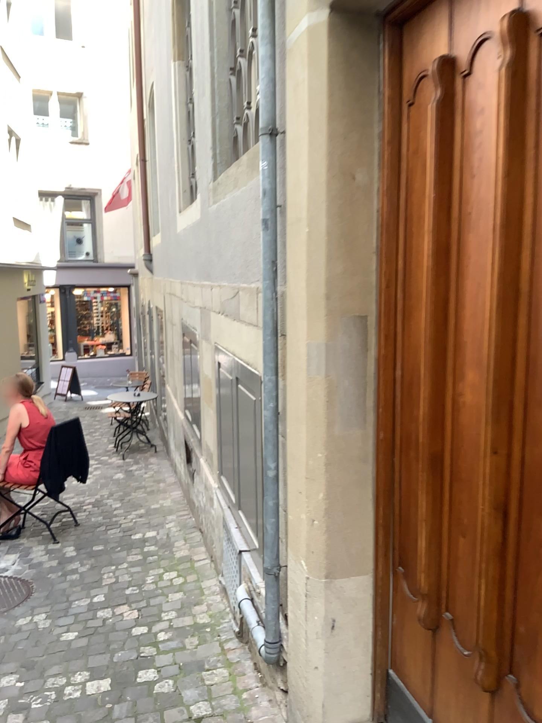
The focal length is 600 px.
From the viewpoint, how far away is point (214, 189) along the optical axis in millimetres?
3307

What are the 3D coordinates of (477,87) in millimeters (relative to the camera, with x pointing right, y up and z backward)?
(451, 598, -1328)

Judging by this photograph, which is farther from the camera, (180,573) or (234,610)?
(180,573)

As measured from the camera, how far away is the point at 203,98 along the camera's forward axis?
11.7ft

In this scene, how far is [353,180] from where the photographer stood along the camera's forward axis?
5.54 feet

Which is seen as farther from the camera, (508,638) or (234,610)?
(234,610)

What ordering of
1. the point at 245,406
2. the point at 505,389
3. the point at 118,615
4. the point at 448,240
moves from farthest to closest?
the point at 118,615
the point at 245,406
the point at 448,240
the point at 505,389

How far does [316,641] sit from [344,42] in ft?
5.70

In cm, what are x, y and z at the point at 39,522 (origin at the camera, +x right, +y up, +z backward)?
(-181, -127, -470)

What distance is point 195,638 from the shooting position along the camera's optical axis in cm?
282

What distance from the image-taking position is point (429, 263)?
1.48 metres

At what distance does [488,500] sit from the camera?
1.29 m

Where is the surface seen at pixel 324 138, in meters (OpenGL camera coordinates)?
(0.14, 0.60, -1.65)

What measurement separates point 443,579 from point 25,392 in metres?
3.87

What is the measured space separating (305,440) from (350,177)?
0.77m

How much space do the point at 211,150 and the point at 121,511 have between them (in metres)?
2.97

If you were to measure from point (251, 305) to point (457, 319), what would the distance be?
111cm

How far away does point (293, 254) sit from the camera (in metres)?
1.81

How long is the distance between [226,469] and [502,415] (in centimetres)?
210

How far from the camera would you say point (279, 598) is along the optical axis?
2.18 meters

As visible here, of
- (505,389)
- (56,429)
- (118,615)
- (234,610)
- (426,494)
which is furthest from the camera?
(56,429)

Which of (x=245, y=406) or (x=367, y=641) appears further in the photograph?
(x=245, y=406)

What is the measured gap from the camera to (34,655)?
281 cm
